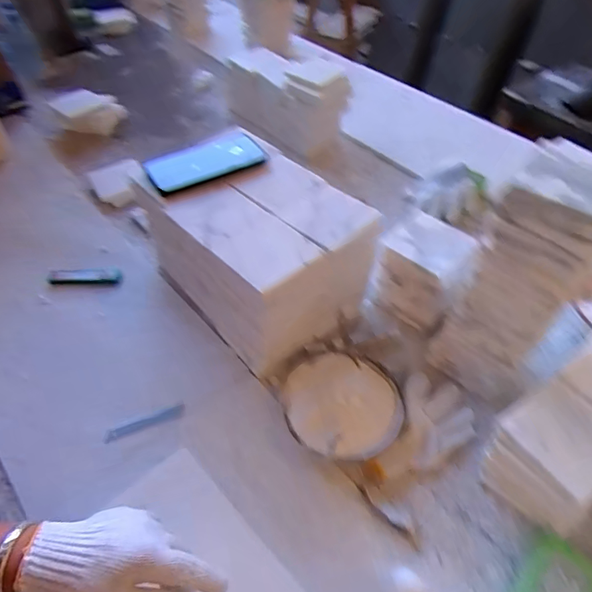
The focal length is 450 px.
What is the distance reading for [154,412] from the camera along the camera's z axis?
60.0 cm

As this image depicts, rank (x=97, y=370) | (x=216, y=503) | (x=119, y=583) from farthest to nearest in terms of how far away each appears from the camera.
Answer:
(x=97, y=370) > (x=216, y=503) > (x=119, y=583)

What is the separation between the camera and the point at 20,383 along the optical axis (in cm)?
62.4

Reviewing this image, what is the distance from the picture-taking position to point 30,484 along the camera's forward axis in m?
0.541

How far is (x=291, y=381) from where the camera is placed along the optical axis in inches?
23.57

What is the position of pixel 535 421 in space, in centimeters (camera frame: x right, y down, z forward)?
(25.8, 13.6, 48.3)

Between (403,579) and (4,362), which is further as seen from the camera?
(4,362)

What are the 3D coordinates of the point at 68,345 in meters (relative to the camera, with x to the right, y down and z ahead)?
(-0.338, 0.073, 0.665)

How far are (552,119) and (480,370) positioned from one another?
3.447 feet

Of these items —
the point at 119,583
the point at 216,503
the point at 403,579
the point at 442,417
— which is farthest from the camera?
the point at 442,417

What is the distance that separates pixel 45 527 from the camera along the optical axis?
377mm

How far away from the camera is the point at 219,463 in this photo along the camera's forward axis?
55.4cm

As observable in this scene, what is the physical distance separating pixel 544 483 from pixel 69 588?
451mm

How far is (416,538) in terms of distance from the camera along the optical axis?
492mm

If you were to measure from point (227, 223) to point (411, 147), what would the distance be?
0.700m

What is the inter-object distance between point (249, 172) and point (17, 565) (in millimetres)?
513

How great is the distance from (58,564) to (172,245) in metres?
0.445

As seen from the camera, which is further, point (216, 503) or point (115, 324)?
point (115, 324)

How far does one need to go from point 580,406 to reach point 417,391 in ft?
0.612

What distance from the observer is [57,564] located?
34.9 centimetres

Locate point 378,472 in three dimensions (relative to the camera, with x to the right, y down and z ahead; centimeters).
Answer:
(9.8, 20.9, 53.1)

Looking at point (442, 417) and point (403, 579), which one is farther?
point (442, 417)

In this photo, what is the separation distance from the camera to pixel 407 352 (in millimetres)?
642
